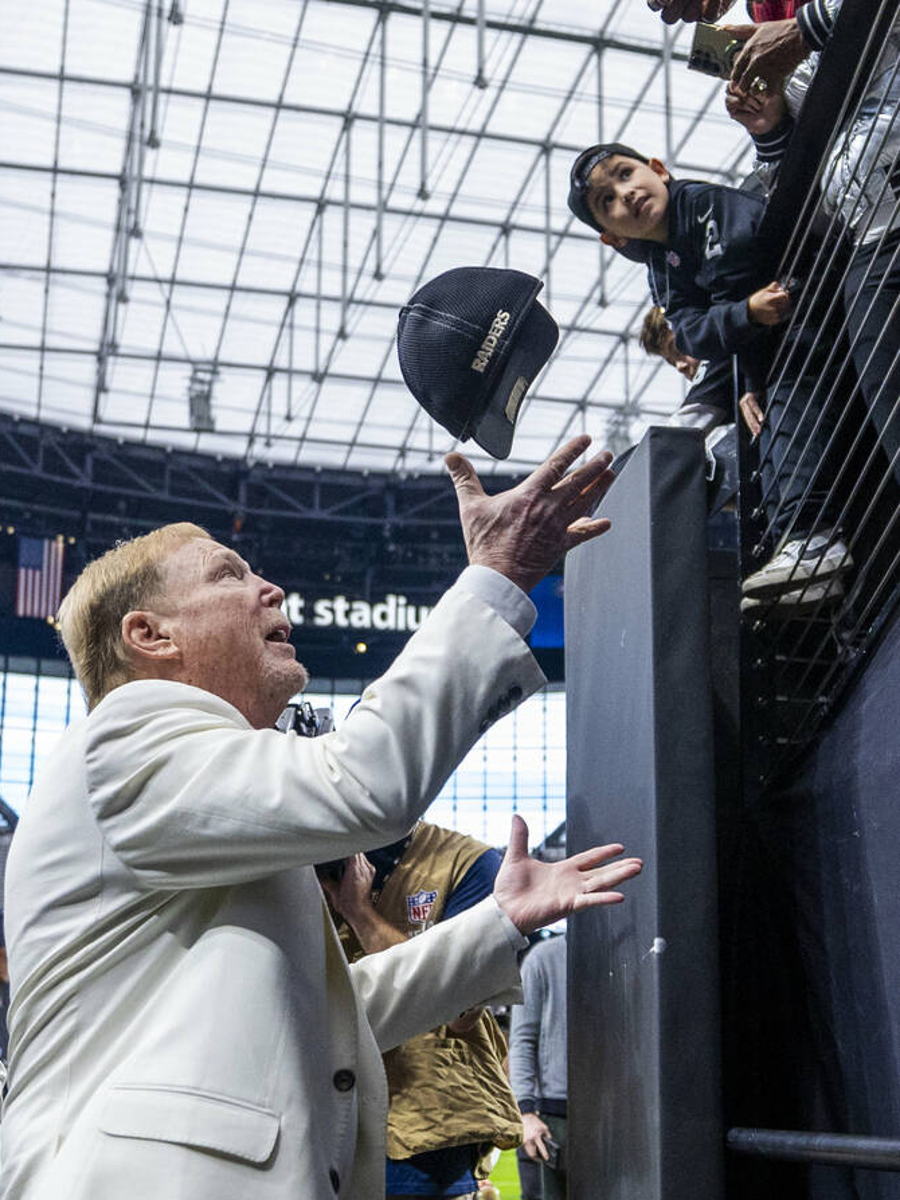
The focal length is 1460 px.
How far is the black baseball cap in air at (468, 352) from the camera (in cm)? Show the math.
Opposite edges: (491, 267), (492, 459)
Physical size ≈ 27.6 cm
Size in the image = √((492 − 491)² + (459 − 267)²) = 192 px
Depth = focal length × physical size / size in the image = 1460 × 27.6 / 192 = 209.9 cm
